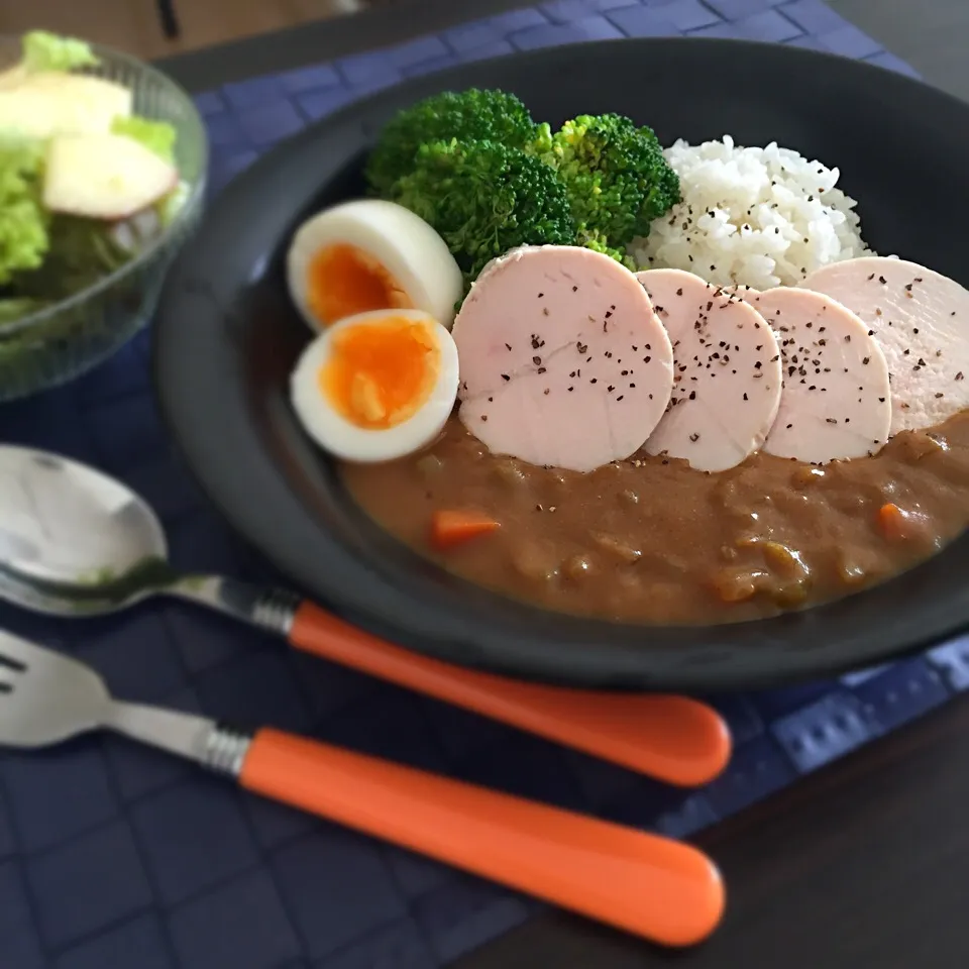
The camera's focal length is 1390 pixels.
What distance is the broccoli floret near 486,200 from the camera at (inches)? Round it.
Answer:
It's 15 inches away.
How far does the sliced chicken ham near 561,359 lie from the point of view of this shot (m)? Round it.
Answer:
I'd say 0.37 meters.
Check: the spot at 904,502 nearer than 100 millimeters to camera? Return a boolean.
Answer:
false
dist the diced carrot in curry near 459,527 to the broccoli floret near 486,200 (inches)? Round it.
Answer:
approx 4 inches
